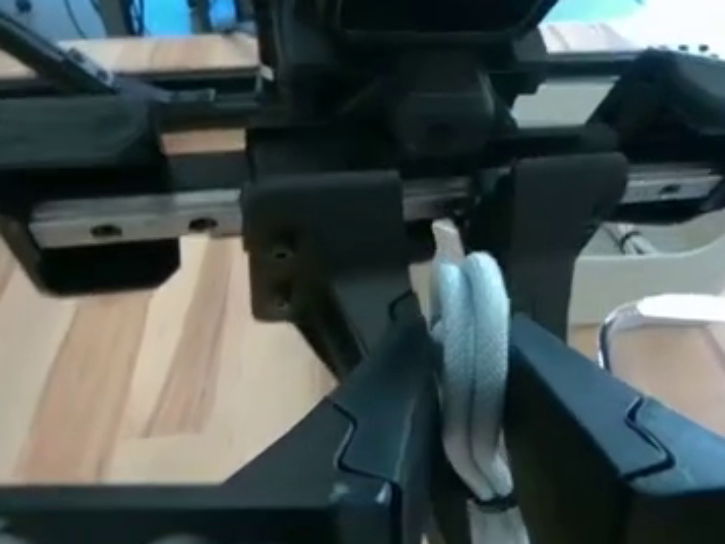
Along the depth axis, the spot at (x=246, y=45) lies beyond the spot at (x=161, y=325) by 25 cm.
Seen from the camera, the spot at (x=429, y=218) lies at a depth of 16 cm.
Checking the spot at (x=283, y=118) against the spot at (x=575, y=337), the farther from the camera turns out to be the spot at (x=575, y=337).
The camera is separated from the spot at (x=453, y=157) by 15 cm.
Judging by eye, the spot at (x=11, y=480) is 31 cm from the camera.
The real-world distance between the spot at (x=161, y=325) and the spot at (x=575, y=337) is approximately 23 cm.
